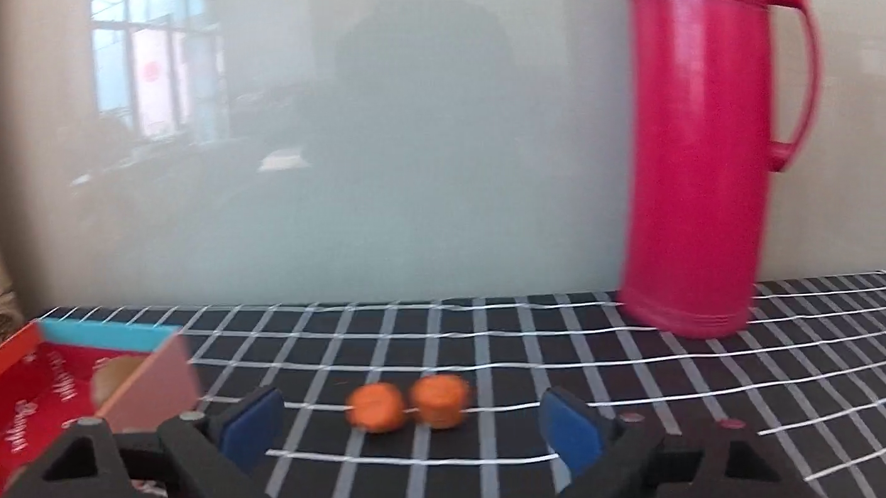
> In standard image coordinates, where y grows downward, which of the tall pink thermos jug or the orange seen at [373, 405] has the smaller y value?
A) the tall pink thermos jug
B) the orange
A)
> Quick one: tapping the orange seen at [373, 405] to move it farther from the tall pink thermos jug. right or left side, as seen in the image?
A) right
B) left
A)
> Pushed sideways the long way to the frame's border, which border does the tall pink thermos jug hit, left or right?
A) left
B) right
A)
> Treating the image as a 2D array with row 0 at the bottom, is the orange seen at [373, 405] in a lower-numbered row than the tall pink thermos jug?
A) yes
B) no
A)
